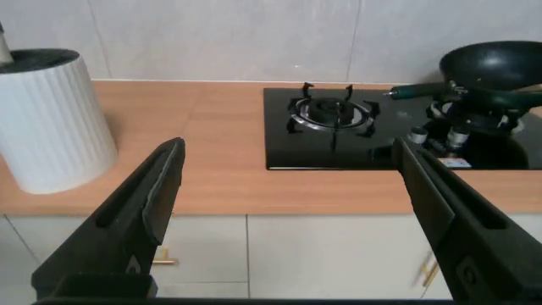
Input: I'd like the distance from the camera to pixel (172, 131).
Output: About 60.0 cm.
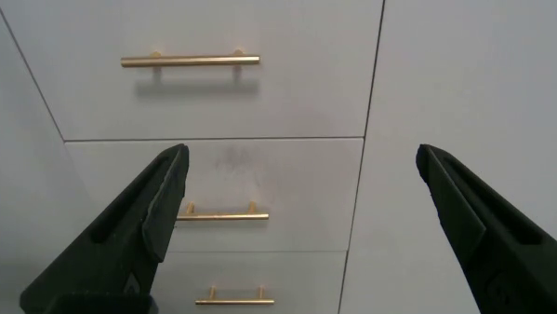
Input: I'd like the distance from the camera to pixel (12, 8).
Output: About 31.8 cm.
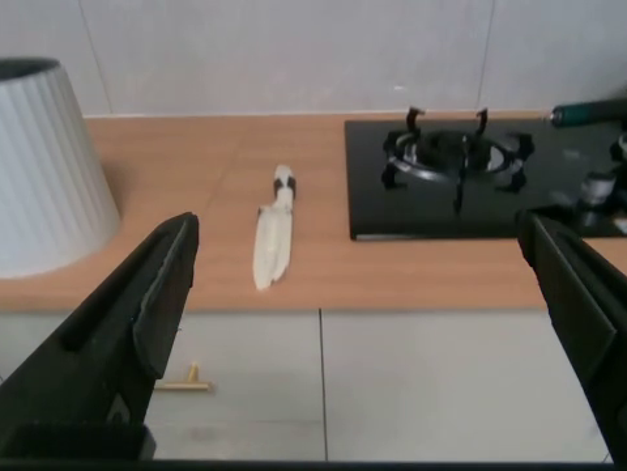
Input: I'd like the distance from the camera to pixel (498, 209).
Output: About 52.3 cm.
